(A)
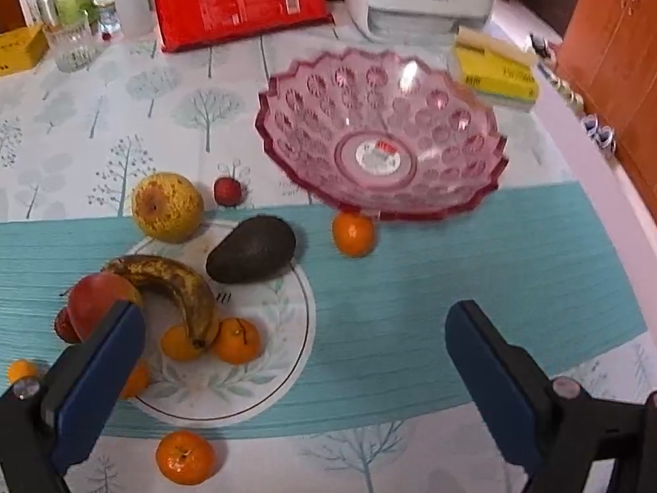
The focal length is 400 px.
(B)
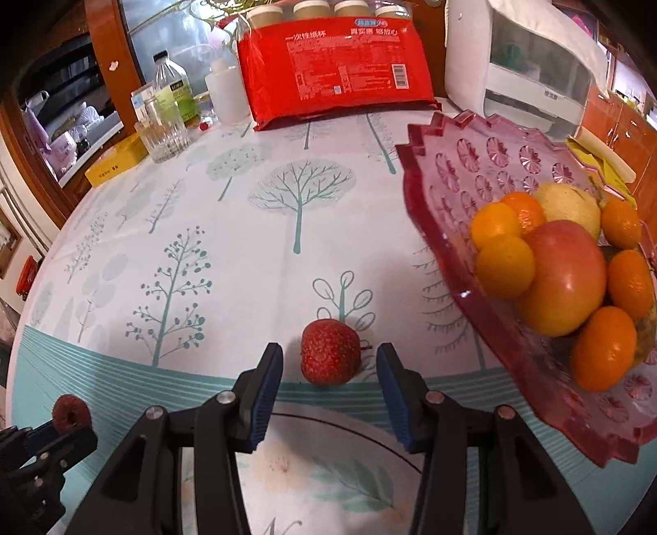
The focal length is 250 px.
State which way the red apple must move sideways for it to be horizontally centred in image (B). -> left
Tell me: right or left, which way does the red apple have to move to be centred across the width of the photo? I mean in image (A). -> right
